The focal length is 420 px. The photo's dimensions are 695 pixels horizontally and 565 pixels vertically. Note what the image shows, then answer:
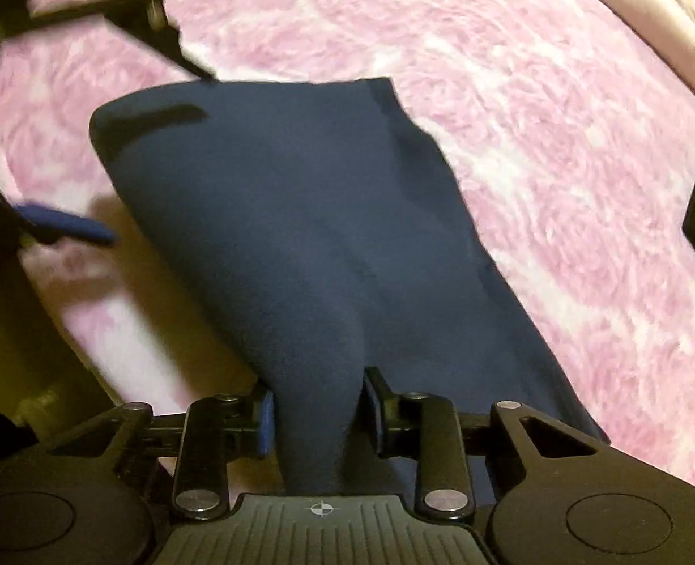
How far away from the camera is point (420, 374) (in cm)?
20.3

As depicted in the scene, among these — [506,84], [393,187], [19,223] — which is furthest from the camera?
[506,84]

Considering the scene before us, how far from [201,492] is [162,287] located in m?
0.185

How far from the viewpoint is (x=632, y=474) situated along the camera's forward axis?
58 millimetres

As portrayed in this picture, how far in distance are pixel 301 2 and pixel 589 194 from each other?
359mm

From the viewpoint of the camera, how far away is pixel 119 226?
0.230 m

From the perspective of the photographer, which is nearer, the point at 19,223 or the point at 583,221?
the point at 19,223

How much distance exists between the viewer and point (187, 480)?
0.062 m

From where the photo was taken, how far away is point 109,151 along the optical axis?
17.0 centimetres

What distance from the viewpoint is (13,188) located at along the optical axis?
0.221 meters

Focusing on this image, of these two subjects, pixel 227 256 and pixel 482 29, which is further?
pixel 482 29

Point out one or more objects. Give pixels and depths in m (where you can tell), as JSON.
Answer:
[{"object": "folded navy cloth", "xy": [299, 224]}, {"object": "pink rose-patterned blanket", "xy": [520, 123], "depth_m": 0.390}]

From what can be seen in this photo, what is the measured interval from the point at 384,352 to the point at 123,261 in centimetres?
15.5

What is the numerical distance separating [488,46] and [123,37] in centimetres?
40.1

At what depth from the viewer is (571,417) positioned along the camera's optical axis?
0.741 feet

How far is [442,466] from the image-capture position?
70 mm

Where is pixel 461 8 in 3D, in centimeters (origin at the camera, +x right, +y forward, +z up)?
(15.6, 46.1, 35.6)

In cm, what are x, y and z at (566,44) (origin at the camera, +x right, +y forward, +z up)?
(33.6, 50.6, 35.2)
